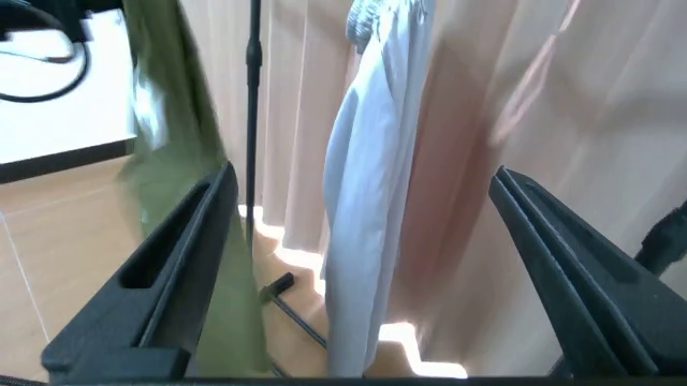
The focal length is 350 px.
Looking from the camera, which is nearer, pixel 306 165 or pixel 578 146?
pixel 578 146

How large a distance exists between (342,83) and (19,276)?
1.256 metres

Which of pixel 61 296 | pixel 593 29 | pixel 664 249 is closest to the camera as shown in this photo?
pixel 664 249

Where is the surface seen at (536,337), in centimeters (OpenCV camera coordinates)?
(41.0, 30.6, 74.0)

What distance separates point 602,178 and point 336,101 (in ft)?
1.846

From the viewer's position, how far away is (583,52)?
19.41 inches

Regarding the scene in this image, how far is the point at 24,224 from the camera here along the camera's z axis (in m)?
1.364

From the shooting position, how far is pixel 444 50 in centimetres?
60.8

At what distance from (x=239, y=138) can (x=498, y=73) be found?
913mm

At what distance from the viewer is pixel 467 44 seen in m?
0.581

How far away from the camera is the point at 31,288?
3.705ft

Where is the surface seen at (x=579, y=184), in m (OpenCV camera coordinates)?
(0.387, -0.013, 0.572)

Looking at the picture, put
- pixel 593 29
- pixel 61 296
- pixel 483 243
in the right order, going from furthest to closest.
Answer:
pixel 61 296
pixel 483 243
pixel 593 29

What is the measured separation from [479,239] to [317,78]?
0.513 metres

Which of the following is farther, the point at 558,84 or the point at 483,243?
the point at 483,243

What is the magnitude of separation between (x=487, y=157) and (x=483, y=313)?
0.383 metres

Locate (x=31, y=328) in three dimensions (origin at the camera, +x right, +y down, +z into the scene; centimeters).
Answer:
(-90.9, 39.6, 101.5)

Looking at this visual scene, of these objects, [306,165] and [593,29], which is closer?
[593,29]

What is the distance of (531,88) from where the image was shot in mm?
552

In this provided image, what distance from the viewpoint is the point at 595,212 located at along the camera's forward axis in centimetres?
57.3

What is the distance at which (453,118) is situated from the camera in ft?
2.141

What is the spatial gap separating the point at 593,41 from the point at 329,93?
52.7 cm

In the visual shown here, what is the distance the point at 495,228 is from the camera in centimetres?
69.9
